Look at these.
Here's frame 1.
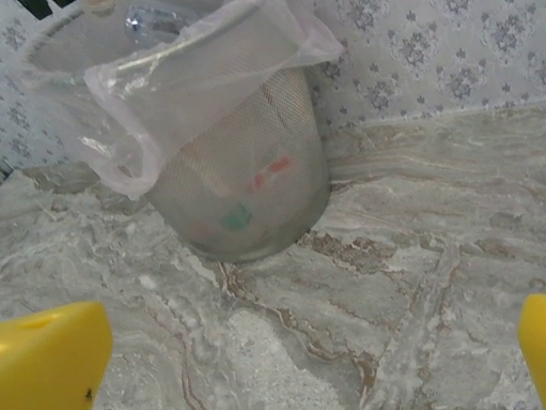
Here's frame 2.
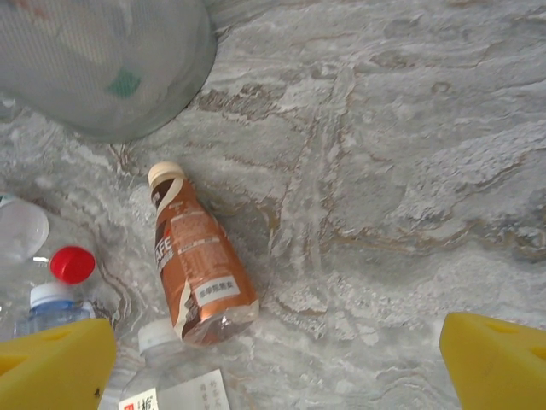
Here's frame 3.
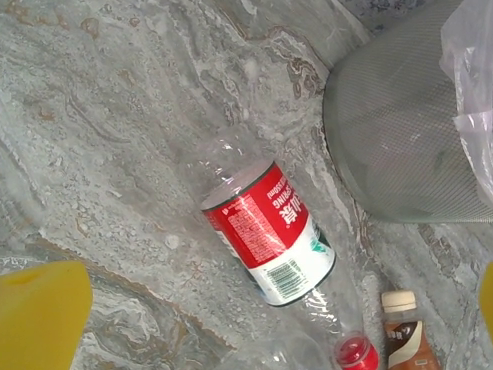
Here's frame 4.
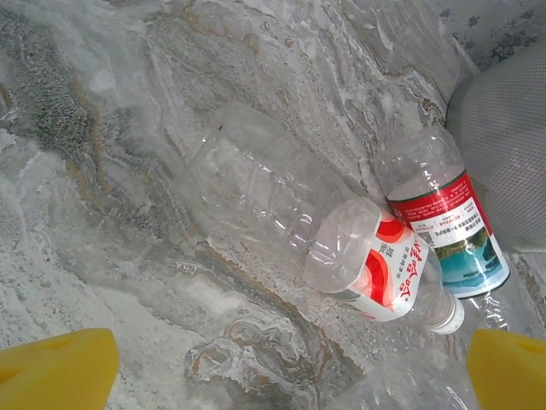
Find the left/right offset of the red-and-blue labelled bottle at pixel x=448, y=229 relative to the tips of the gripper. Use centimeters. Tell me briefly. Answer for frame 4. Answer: Probably 11.6 centimetres to the right.
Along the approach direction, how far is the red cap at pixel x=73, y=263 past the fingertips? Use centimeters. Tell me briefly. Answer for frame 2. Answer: 16.7 centimetres along the approach axis.
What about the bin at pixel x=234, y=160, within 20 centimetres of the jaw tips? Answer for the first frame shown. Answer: No
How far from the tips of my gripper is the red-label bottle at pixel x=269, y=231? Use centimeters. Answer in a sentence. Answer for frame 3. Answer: That's about 18.2 centimetres.
